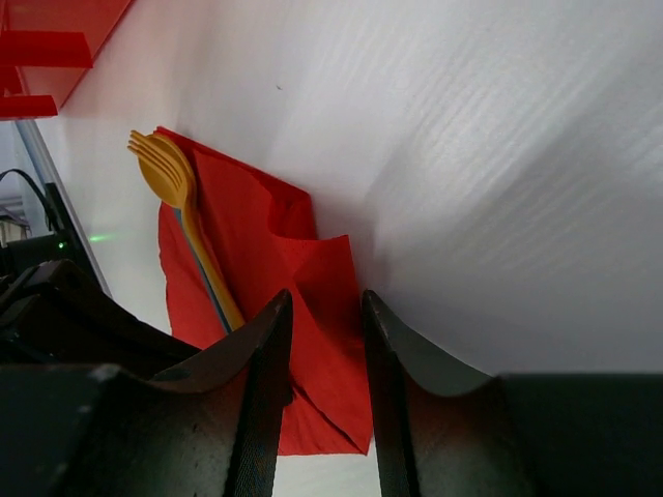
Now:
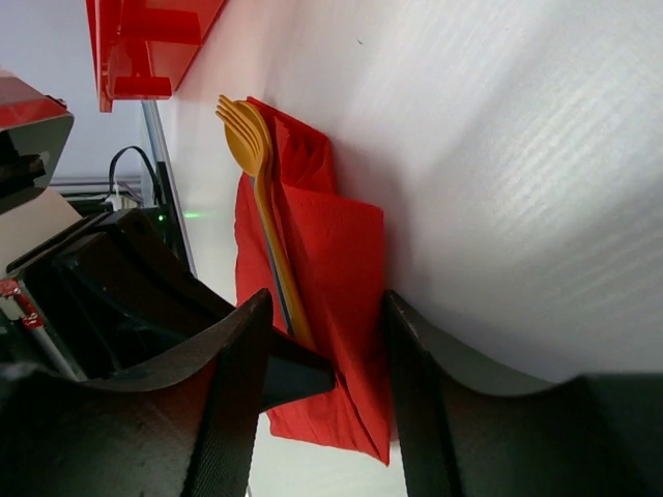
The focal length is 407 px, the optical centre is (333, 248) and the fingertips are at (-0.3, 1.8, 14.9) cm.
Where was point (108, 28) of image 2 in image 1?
out of view
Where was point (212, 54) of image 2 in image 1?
[107, 73]
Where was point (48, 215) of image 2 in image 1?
out of view
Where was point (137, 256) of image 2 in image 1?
[77, 314]
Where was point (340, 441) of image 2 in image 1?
[304, 448]
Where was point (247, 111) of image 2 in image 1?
[163, 145]
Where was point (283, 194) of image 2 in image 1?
[215, 224]
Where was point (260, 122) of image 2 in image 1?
[179, 155]
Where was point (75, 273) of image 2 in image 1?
[17, 346]
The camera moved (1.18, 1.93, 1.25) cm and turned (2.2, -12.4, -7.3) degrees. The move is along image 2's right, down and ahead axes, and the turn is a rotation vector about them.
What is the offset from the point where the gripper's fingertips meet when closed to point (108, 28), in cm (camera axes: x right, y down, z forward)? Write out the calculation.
In image 1: out of view, so can't triangulate
Depth ≈ 24.8 cm
Right of the camera ≈ -13.9 cm
Down from the camera ≈ -13.6 cm
Offset = (right, down, depth) - fingertips = (-13.9, -13.6, 24.8) - (-0.3, 1.8, 14.9) = (-13.6, -15.4, 9.9) cm
Would the fingertips close on that exact spot? no
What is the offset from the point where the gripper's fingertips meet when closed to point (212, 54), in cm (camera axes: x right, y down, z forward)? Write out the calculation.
In image 1: (107, 73)
Lens distortion: small
With the camera's turn undone = (107, 73) rotated by (-2.2, 12.4, 7.3) degrees = (234, 85)
Disparity in y = 85 - 54 = 31 px
Pixels from centre = 85 - 248 = -163 px
Depth = (focal length · move down - pixels from centre · move ahead) / disparity = (407 · 1.93 - (-163) · 1.25) / 31 = (785.51 - (-203.75)) / 31 = 989.26 / 31 = 31.9 cm
Right of the camera = (x - centre x) · depth / focal length = (212 - 333) · 31.9 / 407 = -9.5 cm
Down from the camera = (y - centre y) · depth / focal length = (54 - 248) · 31.9 / 407 = -15.2 cm
Offset = (right, down, depth) - fingertips = (-9.5, -15.2, 31.9) - (-0.3, 1.8, 14.9) = (-9.2, -17.0, 17.0) cm
Would the fingertips close on that exact spot? no
